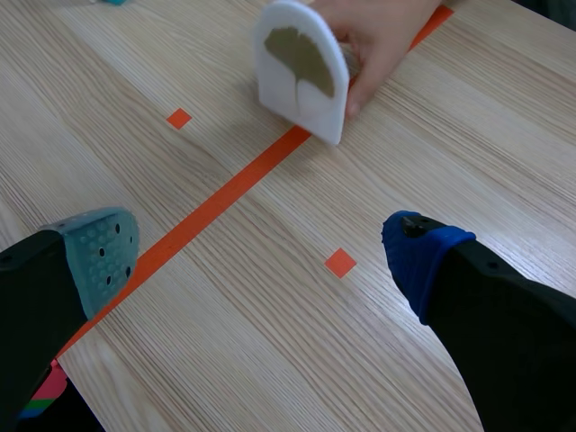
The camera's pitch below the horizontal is 66°.
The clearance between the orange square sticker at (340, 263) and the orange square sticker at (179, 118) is 19.8 cm.
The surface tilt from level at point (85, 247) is 87°.
